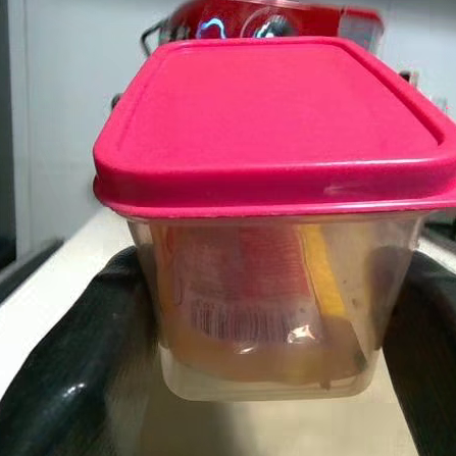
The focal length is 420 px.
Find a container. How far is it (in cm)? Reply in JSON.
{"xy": [275, 169], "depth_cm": 6.0}
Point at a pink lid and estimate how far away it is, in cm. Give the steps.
Pixel: (248, 127)
Endpoints: (102, 132), (451, 121)
Span in the image = √((451 - 102)² + (132 - 121)²) = 349 px
Actual span ≈ 6.2 cm
Distance = focal length × actual span / span in the image = 420 × 6.2 / 349 = 7.5 cm
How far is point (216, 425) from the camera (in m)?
0.184
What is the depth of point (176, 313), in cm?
8.4
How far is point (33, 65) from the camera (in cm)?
60.7
